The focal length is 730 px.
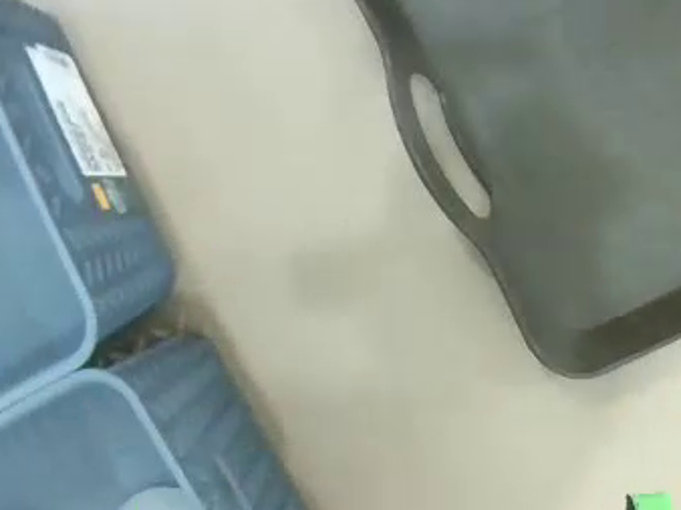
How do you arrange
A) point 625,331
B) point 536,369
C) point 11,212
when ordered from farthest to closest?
1. point 11,212
2. point 536,369
3. point 625,331

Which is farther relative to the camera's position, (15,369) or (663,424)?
(15,369)

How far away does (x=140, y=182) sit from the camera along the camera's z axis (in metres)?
0.426

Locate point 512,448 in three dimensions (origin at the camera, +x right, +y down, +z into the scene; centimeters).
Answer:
(10.2, 11.3, 41.1)

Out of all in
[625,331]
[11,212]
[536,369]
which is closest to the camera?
[625,331]

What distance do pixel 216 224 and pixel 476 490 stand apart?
0.725 feet

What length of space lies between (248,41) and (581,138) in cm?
19.2

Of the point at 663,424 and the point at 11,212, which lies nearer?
the point at 663,424

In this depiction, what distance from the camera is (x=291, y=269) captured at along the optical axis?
418mm

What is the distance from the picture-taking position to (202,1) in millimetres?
406

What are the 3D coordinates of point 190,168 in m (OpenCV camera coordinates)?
(-0.087, -0.051, 0.420)

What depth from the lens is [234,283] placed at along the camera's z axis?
1.395 feet

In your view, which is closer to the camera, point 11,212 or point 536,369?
point 536,369

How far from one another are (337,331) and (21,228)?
8.29 inches

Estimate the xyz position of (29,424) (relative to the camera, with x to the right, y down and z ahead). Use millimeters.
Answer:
(-211, 110, 455)

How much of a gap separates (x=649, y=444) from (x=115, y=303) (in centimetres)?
31.0

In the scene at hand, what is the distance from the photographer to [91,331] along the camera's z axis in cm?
30.4

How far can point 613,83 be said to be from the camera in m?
0.371

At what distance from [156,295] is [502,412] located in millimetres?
208

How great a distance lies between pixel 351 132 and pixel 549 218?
11.8cm

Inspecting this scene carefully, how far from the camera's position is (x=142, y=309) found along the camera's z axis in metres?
0.379

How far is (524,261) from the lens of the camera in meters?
0.390

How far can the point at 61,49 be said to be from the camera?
0.408 m
